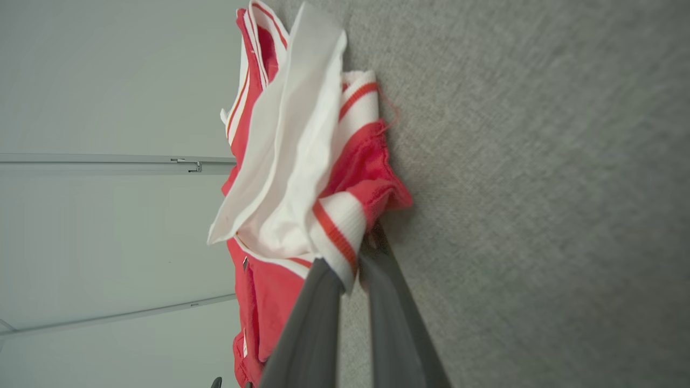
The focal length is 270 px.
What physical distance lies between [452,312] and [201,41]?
0.67 m

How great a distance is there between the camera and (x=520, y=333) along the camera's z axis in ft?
0.22

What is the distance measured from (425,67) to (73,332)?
5.210 ft

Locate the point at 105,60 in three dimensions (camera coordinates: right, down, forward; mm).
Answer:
(-473, -259, 503)

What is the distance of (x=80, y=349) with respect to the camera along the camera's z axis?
3.255 feet

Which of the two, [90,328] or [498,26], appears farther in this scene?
[90,328]

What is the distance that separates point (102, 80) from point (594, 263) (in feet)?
2.51

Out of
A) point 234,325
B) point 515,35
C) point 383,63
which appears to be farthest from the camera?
point 234,325

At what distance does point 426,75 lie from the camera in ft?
0.26

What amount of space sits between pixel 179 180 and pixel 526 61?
0.89 meters

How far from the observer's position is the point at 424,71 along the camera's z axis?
0.08 metres

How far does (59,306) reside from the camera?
0.93 metres

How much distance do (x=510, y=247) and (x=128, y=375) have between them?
1.59 meters

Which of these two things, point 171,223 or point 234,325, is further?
point 234,325

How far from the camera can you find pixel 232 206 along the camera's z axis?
5.76 inches

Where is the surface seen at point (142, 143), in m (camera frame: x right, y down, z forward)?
(-0.507, -0.121, 0.655)

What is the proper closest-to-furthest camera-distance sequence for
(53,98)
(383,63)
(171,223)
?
(383,63) < (53,98) < (171,223)

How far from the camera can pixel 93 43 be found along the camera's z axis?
47.7cm

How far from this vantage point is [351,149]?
9.7cm

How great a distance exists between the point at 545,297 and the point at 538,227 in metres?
0.02

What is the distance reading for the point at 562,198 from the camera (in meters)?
0.06

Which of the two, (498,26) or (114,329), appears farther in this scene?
(114,329)

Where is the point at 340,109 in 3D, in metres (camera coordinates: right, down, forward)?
(-0.002, -0.031, 0.100)
